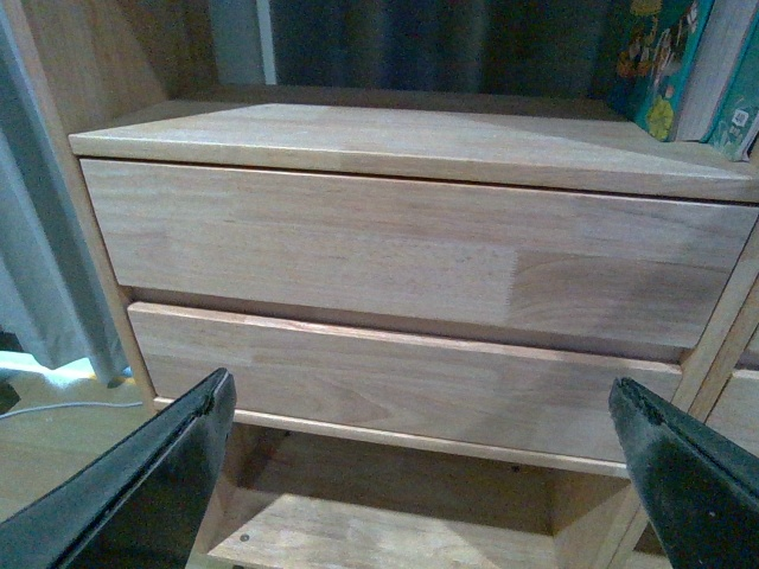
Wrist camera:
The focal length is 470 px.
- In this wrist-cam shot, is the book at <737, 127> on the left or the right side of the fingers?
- right
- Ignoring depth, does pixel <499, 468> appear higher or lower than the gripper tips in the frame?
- lower
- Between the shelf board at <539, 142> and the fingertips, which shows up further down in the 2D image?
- the fingertips
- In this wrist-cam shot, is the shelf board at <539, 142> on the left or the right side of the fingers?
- right
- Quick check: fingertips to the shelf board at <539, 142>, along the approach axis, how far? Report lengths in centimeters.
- ~32.9 centimetres
